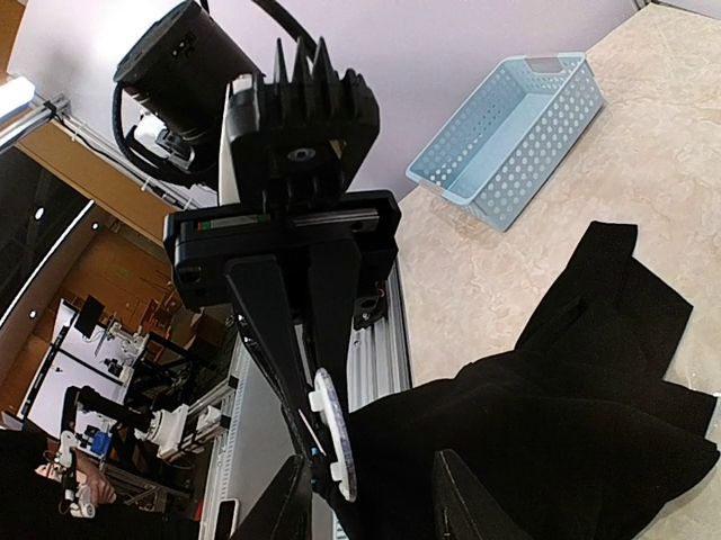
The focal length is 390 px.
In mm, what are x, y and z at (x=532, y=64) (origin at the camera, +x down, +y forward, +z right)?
(-342, 530, 279)

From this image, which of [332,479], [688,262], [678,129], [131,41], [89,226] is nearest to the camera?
[332,479]

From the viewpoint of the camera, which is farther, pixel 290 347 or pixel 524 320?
pixel 524 320

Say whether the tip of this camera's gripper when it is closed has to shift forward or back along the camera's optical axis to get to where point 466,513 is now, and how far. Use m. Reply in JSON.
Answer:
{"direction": "back", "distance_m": 0.031}

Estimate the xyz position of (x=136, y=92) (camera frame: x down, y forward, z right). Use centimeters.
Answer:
(-8.2, 14.2, -10.4)

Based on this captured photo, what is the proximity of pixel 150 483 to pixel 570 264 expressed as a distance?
328.8 centimetres

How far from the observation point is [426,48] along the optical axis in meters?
0.606

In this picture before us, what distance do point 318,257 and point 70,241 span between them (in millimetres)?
5528

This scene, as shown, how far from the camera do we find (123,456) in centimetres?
257.5

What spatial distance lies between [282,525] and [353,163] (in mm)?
87

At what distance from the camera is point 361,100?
0.251 feet

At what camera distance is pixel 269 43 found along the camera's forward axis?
0.585 metres

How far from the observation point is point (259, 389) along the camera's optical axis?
0.772 m

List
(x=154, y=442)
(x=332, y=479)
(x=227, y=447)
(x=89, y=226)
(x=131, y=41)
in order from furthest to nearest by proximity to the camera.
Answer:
1. (x=89, y=226)
2. (x=154, y=442)
3. (x=227, y=447)
4. (x=131, y=41)
5. (x=332, y=479)

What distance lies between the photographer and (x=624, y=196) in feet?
1.204

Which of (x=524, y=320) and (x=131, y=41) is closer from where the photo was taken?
(x=524, y=320)

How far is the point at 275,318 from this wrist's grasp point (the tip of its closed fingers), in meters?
0.060

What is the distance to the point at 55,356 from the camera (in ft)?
8.575

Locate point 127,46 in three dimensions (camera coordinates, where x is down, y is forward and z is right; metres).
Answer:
(-0.432, 0.554, -0.453)

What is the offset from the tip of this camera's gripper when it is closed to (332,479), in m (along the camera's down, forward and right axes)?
(0.013, 0.016, -0.011)

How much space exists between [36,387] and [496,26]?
368.0cm

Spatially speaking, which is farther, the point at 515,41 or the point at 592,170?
the point at 515,41

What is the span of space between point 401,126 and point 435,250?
0.277 metres

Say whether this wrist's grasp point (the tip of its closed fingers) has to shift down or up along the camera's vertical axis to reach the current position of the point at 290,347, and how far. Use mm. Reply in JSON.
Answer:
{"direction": "up", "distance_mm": 27}

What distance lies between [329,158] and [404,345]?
0.458m

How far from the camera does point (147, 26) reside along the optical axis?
53.4 centimetres

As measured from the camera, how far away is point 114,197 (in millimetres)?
1431
